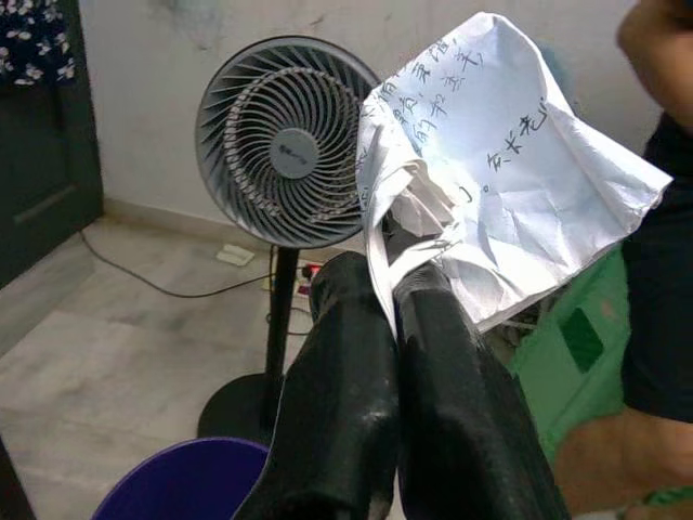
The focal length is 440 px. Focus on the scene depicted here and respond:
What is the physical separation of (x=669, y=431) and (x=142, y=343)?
3.408 feet

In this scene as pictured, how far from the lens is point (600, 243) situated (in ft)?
0.306

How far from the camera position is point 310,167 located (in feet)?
1.822

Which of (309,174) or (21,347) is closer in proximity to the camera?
(309,174)

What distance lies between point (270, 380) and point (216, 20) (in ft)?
3.182

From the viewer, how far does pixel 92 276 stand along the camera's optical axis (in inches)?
48.72

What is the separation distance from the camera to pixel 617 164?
3.48 inches

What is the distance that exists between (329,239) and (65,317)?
85.6cm

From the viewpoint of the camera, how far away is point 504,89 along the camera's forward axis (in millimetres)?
112

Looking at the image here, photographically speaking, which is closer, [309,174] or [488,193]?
[488,193]

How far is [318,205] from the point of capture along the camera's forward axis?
585 mm

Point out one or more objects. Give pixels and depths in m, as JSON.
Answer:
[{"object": "crumpled paper", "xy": [493, 184], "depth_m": 0.110}]

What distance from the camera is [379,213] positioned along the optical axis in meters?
0.076

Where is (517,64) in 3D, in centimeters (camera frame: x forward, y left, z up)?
(11.1, -4.3, 4.8)

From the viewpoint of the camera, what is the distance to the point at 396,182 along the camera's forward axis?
3.18 inches

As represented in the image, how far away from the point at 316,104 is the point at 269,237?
0.186 metres

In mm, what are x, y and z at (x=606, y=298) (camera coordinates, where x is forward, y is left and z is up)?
(892, -529, -87)

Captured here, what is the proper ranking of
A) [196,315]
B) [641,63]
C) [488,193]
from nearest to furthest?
[488,193] < [641,63] < [196,315]
